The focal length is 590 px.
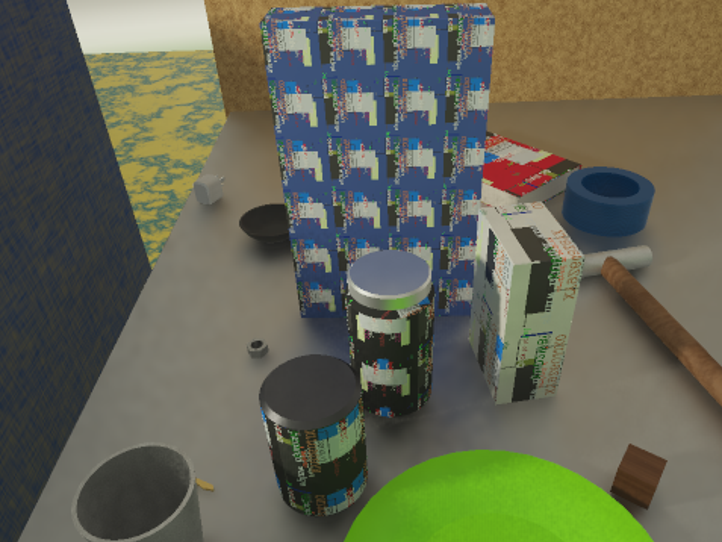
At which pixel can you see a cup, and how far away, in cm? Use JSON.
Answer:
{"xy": [136, 507], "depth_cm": 43.6}

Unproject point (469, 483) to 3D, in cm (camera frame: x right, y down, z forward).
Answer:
(8.7, 17.0, 46.2)

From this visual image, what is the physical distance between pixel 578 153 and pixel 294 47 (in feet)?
2.13

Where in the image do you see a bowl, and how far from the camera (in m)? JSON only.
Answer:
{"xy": [267, 223], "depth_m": 0.831}

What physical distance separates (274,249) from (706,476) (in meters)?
0.55

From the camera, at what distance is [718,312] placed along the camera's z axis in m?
0.63

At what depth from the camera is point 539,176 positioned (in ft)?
2.79

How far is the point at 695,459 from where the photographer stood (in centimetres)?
48.1

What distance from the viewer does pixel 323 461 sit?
41.7 centimetres

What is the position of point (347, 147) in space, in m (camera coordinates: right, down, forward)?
(-0.012, -0.113, 0.544)

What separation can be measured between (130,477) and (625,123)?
102.7cm

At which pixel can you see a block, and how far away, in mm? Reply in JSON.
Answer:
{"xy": [637, 476], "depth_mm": 438}

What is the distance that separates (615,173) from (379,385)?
516mm

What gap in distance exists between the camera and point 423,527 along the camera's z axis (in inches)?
17.28

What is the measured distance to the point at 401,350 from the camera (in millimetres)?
485

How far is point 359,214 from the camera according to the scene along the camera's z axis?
1.913 feet

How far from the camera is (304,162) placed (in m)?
0.56
